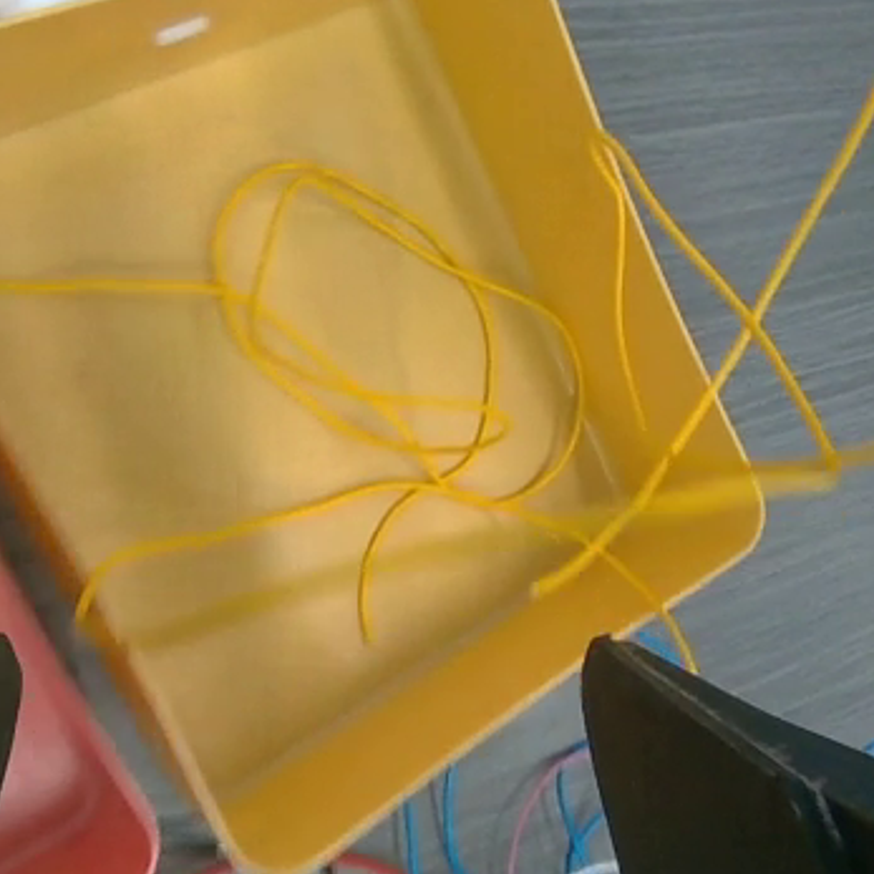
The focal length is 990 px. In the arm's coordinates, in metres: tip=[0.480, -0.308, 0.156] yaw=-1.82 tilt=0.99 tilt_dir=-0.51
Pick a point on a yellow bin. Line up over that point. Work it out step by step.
Yellow bin: at (69, 142)
Where the gripper would land: (118, 632)
Offset right in the picture ≈ -0.017 m
Offset up in the picture ≈ 0.133 m
Picture right, in the arm's axes = (cos(yaw), sin(yaw)) = (cos(-1.82), sin(-1.82)) = (-0.247, -0.969)
Picture up, in the arm's axes = (-sin(yaw), cos(yaw)) = (0.969, -0.247)
Move = offset right × picture right + offset up × picture up = -0.017 × (-0.247, -0.969) + 0.133 × (0.969, -0.247) = (0.133, -0.016) m
New position = tip + move = (0.480, -0.308) + (0.133, -0.016) = (0.613, -0.324) m
Distance to move = √(0.133² + (-0.016)²) = 0.134 m
Lined up before moving (within 0.02 m)? 0.134 ≥ 0.02, so no
